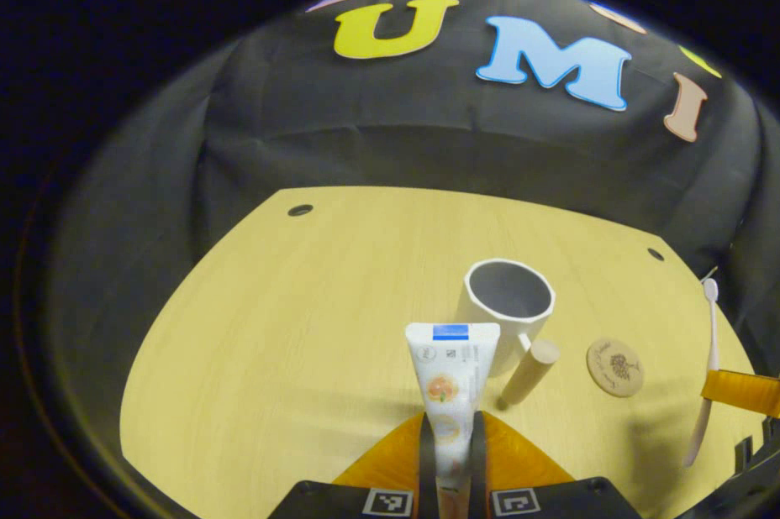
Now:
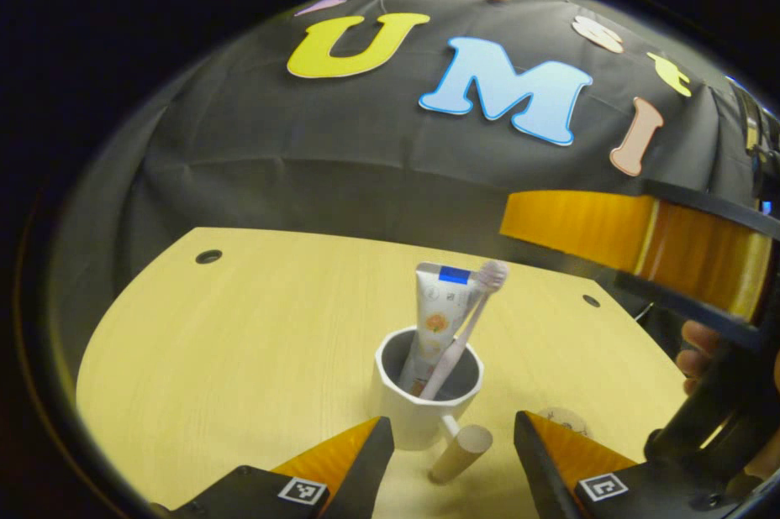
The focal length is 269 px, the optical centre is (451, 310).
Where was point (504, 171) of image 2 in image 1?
[568, 132]
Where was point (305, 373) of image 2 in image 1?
[399, 294]
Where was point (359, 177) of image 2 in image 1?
[433, 138]
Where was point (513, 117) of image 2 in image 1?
[566, 86]
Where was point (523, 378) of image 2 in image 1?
[586, 311]
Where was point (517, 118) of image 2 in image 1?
[571, 86]
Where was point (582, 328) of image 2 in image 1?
[644, 276]
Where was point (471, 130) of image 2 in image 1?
[531, 97]
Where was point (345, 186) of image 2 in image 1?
[421, 147]
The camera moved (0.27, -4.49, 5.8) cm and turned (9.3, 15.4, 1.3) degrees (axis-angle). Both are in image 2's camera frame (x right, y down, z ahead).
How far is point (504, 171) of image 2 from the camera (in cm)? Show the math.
In image 1: (568, 132)
Lens distortion: too large to triangulate
Estimated depth ≈ 53.3 cm
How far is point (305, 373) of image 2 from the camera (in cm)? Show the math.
In image 1: (399, 294)
Lens distortion: too large to triangulate
Estimated depth ≈ 25.1 cm
